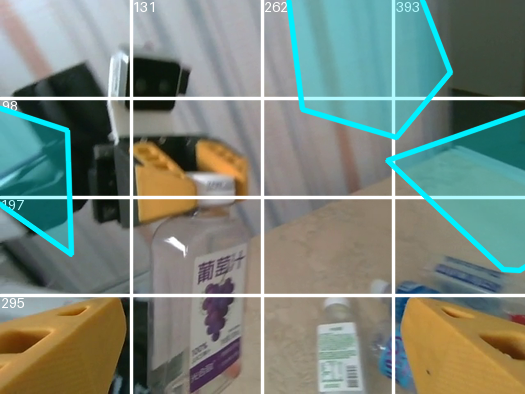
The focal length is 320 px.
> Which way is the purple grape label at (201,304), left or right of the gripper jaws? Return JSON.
{"value": "left"}
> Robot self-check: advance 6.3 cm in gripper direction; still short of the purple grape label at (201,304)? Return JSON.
{"value": true}
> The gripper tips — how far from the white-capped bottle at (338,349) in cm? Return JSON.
{"value_cm": 39.1}
